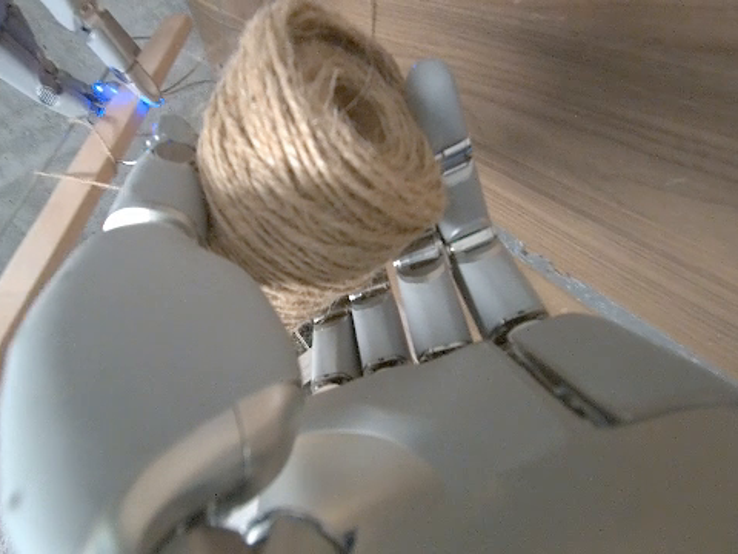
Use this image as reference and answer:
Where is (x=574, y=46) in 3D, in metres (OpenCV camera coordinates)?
(0.112, -0.118, 0.217)

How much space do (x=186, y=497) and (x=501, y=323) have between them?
0.273 feet

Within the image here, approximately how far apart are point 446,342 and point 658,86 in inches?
7.14

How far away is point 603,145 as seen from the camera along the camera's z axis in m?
0.232

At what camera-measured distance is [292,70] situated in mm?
75

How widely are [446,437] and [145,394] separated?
0.047 metres

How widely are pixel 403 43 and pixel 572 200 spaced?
18.1 cm

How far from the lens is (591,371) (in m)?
0.068

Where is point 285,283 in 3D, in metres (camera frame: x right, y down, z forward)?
(-0.023, 0.002, 0.090)

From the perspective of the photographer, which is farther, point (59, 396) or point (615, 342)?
point (615, 342)

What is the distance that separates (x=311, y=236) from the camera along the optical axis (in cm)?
8.2

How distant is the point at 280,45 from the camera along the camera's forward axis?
76 mm

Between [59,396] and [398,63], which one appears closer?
[59,396]

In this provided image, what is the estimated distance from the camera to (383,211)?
0.084 metres

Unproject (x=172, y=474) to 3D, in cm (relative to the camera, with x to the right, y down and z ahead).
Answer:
(-2.4, 2.2, 3.7)

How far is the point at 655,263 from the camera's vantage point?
247mm

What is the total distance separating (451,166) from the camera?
0.360ft

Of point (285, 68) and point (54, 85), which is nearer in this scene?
point (285, 68)

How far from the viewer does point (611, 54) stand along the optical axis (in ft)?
0.676

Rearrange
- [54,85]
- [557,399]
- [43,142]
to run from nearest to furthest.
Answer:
[557,399] → [54,85] → [43,142]

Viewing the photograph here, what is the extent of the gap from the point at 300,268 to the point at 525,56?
0.746ft

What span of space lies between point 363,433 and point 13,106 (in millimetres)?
995

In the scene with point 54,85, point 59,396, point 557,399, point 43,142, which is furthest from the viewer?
point 43,142
